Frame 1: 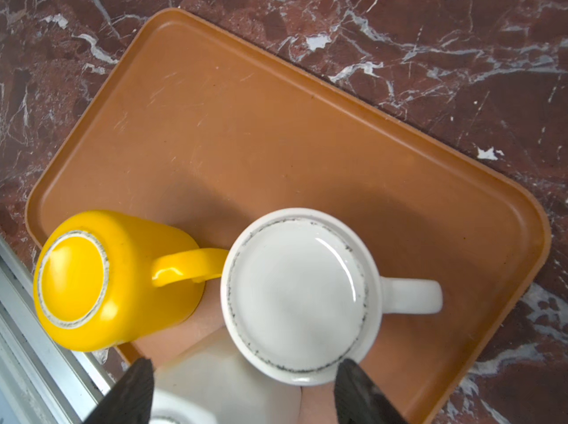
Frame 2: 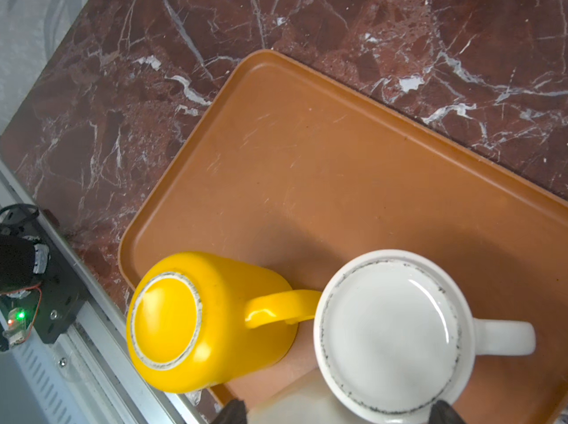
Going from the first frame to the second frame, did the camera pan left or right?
left
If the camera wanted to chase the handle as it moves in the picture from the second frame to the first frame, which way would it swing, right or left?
left
